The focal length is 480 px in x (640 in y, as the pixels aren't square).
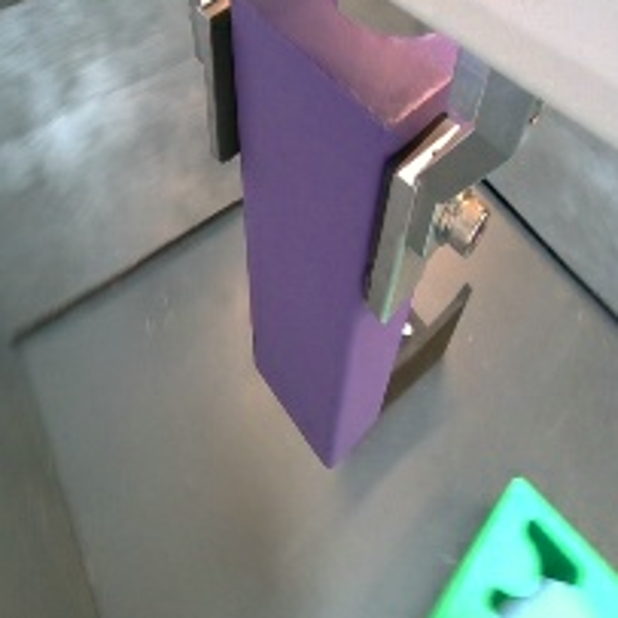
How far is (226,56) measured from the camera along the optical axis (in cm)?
14.4

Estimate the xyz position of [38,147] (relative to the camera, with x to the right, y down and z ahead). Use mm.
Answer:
(-243, -109, 409)

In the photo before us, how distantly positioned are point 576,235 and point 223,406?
0.381 metres

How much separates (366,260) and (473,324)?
35.3 centimetres

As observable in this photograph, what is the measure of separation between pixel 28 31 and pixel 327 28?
1.297ft

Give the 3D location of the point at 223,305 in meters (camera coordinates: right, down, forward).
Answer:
(-0.082, -0.002, 0.453)

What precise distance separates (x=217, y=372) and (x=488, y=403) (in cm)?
24.1

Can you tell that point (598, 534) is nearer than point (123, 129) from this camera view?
Yes

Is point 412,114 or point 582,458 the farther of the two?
point 582,458

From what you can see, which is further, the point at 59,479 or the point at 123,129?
the point at 123,129

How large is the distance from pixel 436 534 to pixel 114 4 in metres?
0.452

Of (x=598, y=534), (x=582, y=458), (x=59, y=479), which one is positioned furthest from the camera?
(x=582, y=458)

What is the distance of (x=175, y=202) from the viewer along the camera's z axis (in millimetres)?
470

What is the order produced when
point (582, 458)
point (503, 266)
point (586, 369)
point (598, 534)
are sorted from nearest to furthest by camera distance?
point (598, 534)
point (582, 458)
point (586, 369)
point (503, 266)

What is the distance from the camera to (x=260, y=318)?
22.6 centimetres

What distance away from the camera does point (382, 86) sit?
0.116 meters

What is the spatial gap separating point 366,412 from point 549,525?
0.609 feet

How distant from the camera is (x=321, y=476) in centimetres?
38.7

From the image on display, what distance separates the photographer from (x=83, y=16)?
0.423 metres

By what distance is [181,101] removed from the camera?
469mm

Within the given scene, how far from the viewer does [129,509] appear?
0.359 m

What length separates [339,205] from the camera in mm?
142

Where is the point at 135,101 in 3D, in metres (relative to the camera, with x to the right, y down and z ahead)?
(-0.168, -0.150, 0.448)
